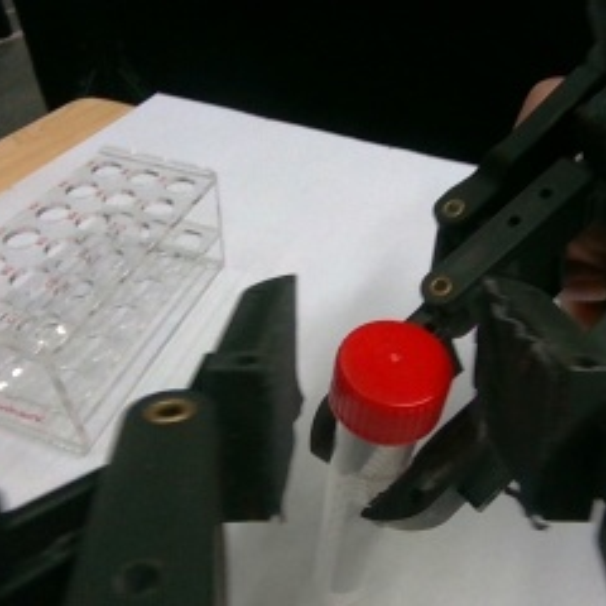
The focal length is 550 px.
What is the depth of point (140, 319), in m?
0.308
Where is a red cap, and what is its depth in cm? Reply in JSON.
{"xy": [392, 380], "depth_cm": 9.5}
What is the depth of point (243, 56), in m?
1.147
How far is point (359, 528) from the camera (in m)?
0.123
